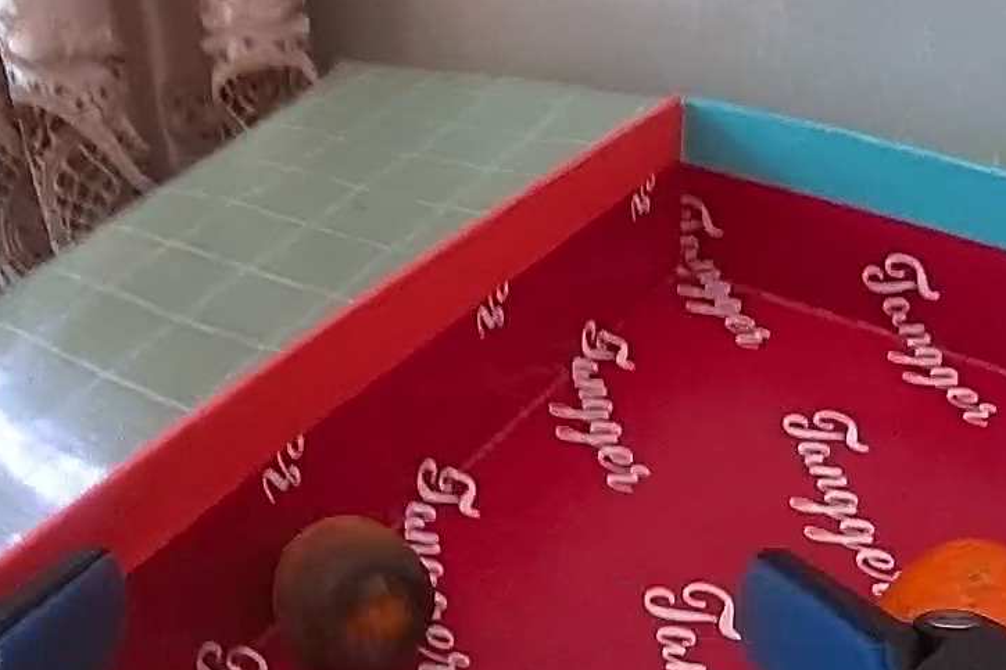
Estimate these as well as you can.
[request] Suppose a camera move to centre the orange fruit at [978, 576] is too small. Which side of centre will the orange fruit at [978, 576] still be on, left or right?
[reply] right
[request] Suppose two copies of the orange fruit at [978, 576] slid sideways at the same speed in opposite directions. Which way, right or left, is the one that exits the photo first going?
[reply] right
